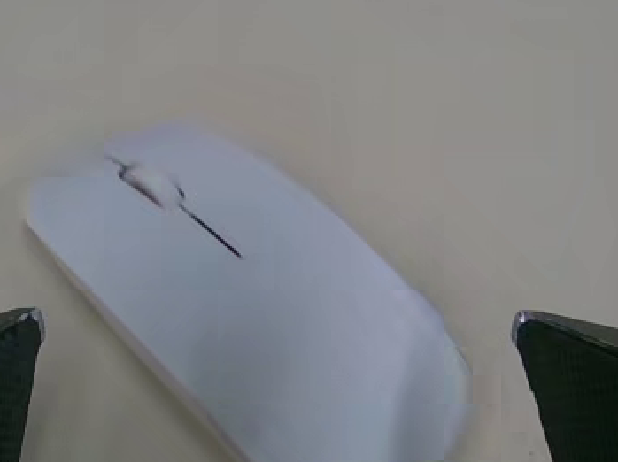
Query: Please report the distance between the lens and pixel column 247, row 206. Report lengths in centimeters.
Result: 15.9 centimeters
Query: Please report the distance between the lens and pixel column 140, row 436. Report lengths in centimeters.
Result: 13.2 centimeters
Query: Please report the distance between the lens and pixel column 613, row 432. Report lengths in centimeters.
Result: 8.0 centimeters
